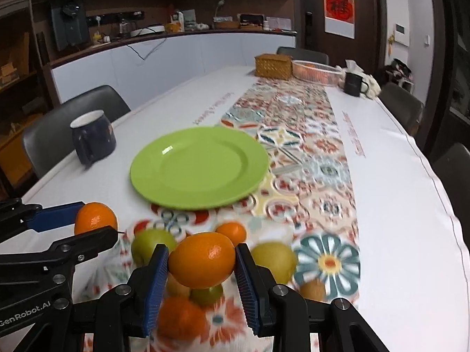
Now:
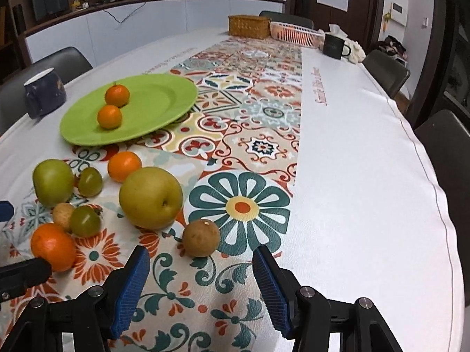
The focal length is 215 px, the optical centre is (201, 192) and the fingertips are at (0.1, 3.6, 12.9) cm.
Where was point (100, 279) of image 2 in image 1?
[229, 338]
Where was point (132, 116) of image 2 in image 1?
[209, 176]
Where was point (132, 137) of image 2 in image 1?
[223, 202]
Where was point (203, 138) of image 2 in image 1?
[283, 201]
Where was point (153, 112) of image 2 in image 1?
[229, 173]
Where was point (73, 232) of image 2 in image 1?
[195, 300]
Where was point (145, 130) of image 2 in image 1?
[235, 196]
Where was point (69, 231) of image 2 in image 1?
[191, 300]
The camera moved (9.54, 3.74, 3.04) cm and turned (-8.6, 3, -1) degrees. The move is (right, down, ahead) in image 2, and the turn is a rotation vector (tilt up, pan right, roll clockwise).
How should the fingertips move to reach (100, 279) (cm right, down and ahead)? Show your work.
Match in image 1: (229, 338)
Lens distortion: too large to triangulate
Depth by eye ≈ 14.7 cm
Right of the camera ≈ -8.0 cm
Down from the camera ≈ 6.9 cm
From the fingertips = (right, down, depth) − fingertips = (-8.0, 6.9, 14.7) − (0.1, 3.6, 12.9) = (-8.1, 3.3, 1.8) cm
Would the fingertips close on that exact spot? no
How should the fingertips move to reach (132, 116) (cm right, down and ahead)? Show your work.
Match in image 1: (209, 176)
Lens distortion: too large to triangulate
Depth by eye ≈ 28.6 cm
Right of the camera ≈ -9.9 cm
Down from the camera ≈ -10.9 cm
From the fingertips = (right, down, depth) − fingertips = (-9.9, -10.9, 28.6) − (0.1, 3.6, 12.9) = (-10.0, -14.5, 15.7) cm
Would the fingertips close on that exact spot? no
